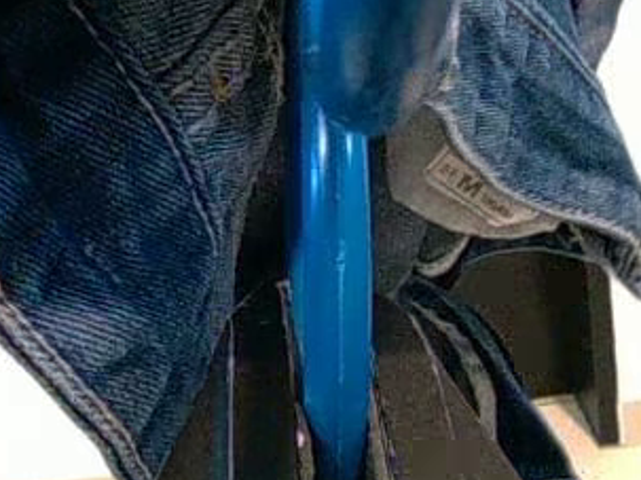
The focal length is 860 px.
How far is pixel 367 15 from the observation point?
0.060 meters

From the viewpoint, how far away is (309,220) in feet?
0.254

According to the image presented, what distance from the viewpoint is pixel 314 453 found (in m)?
0.078

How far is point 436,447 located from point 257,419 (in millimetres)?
16

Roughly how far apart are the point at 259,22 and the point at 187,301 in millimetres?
38

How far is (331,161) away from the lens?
7.5 cm

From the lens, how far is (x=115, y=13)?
10.7 cm

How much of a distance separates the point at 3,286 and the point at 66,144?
0.80 inches

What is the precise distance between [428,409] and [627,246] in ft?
0.250

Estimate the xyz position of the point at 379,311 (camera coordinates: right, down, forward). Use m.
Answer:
(0.006, 0.007, 0.092)

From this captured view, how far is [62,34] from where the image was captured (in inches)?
4.17

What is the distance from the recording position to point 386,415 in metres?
0.079

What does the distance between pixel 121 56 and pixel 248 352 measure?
4.7cm

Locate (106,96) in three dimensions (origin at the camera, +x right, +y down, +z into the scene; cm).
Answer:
(-2.8, -1.9, 10.9)

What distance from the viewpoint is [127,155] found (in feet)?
0.368

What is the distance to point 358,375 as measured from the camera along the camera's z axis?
0.256ft

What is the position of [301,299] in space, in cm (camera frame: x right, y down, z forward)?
(-0.2, 0.5, 8.0)
